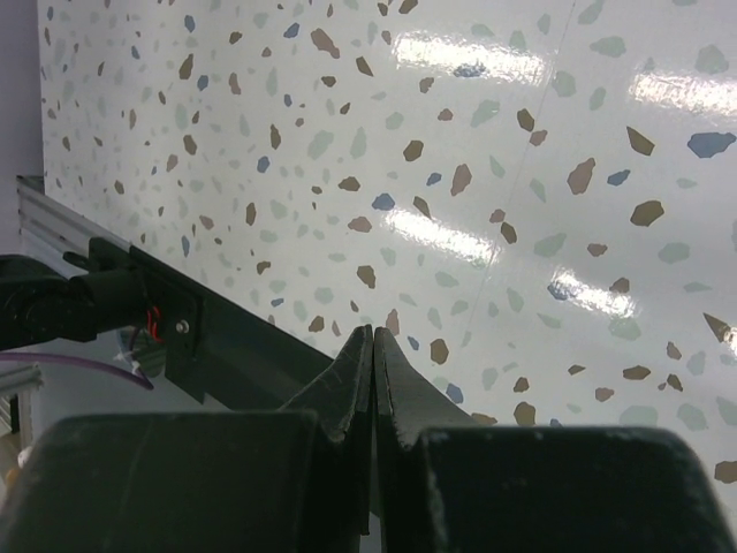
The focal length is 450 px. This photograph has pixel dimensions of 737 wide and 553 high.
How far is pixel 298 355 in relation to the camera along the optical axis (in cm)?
39.5

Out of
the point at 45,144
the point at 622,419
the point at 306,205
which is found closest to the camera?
the point at 622,419

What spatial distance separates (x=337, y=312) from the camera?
1.200ft

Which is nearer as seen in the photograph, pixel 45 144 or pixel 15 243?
pixel 45 144

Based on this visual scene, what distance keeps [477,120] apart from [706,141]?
0.120 meters

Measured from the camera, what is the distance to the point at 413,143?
30.3cm

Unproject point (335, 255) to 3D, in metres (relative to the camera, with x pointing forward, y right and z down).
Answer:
(0.355, -0.033, -0.022)

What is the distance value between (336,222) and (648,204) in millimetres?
207

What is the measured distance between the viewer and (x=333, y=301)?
36.6 cm

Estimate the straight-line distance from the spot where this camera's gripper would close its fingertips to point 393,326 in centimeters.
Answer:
19.1

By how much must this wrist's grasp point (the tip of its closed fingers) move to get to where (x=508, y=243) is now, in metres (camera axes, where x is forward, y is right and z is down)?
(0.133, 0.083, -0.043)

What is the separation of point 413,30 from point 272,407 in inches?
13.07

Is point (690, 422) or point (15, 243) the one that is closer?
point (690, 422)

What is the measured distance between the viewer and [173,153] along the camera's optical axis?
43.7 centimetres

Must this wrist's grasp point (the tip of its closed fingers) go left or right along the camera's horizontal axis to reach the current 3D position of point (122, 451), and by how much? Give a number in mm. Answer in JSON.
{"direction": "left", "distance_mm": 17}

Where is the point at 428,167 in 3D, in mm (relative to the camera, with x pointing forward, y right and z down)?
(301, 34, -77)

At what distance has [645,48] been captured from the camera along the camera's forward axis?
0.743ft

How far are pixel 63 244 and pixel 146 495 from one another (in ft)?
2.228

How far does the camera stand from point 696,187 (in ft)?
0.743

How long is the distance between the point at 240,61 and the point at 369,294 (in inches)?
8.65

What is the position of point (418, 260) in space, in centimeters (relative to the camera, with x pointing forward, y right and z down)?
(31.8, 2.9, -1.6)

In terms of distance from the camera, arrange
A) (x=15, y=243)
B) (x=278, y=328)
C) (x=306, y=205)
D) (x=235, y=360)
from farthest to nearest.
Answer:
(x=15, y=243) > (x=235, y=360) > (x=278, y=328) > (x=306, y=205)

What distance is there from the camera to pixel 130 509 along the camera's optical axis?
0.030m

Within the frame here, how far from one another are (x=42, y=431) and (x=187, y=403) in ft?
1.437

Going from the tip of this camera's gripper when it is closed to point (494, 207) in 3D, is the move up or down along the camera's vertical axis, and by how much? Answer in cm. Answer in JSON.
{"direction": "up", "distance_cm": 6.5}

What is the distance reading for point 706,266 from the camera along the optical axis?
0.756 feet

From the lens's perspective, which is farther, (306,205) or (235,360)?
(235,360)
